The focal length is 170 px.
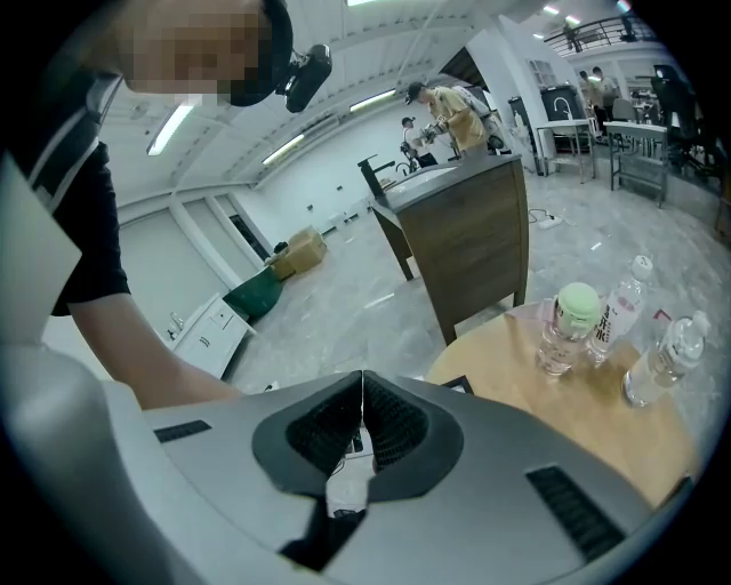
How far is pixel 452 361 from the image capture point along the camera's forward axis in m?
0.36

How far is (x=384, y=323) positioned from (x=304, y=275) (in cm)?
233.4

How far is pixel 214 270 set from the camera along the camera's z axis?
2523 millimetres

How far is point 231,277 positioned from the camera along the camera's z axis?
8.875 ft

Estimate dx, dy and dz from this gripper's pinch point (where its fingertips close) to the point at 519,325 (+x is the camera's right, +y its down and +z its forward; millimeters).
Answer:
(360, 31, 208)

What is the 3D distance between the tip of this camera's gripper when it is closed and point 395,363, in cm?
90.8

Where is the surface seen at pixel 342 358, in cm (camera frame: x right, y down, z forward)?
(-16.1, 48.4, 114.5)

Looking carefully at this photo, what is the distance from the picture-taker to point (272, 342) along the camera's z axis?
1822mm

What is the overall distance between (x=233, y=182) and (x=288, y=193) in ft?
5.19

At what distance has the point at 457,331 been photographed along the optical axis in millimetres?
854

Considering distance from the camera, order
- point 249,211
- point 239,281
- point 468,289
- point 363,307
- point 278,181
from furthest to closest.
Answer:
point 278,181
point 249,211
point 239,281
point 363,307
point 468,289

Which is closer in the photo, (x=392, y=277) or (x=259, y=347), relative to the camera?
(x=392, y=277)

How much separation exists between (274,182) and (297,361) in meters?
5.18

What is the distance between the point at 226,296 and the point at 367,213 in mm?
4186

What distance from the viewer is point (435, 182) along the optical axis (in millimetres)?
470

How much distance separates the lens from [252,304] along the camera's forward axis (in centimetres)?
248.2

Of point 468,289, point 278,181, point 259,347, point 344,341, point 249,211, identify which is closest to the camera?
point 468,289

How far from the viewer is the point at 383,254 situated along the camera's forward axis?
6.887 feet

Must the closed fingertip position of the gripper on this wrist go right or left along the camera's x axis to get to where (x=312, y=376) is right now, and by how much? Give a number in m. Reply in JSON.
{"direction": "left", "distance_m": 0.377}

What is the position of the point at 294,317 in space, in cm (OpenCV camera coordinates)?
(-87.7, 35.1, 202.4)

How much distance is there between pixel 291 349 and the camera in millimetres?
1530

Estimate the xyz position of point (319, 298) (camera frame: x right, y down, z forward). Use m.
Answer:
(-0.555, 0.122, 2.040)

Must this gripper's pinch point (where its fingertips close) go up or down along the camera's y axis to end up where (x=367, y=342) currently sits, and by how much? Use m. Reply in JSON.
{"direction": "down", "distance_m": 0.314}

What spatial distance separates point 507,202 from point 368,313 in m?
1.15

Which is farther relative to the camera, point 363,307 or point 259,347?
point 259,347

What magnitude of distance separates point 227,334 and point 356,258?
1996 mm
